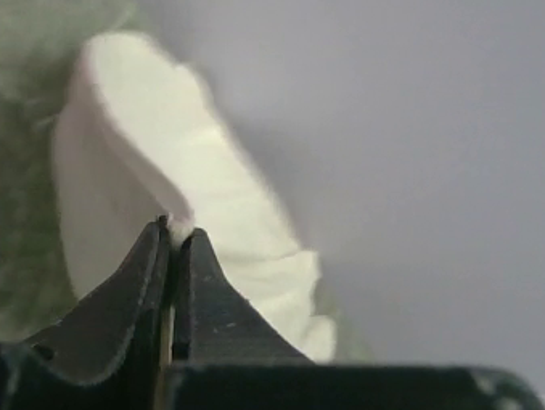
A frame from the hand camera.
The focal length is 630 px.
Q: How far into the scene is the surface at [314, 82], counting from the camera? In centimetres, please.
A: 54.9
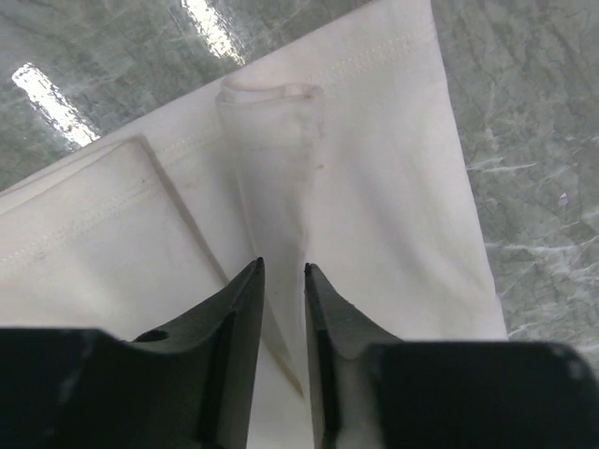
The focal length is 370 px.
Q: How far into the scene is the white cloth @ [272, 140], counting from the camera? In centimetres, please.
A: 15.4
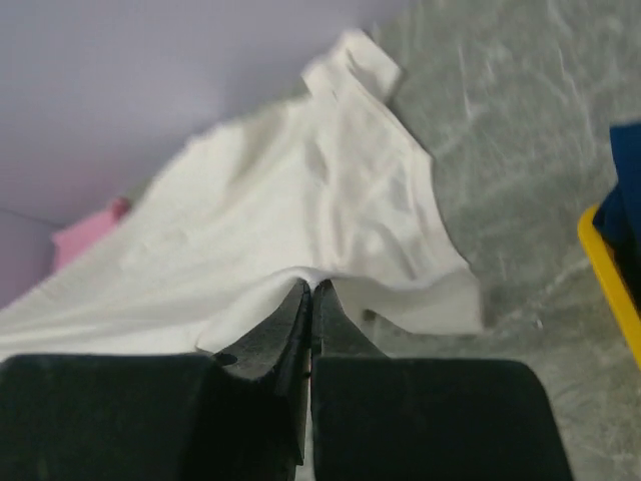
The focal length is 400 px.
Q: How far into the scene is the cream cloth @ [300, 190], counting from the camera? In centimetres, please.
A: 52.5
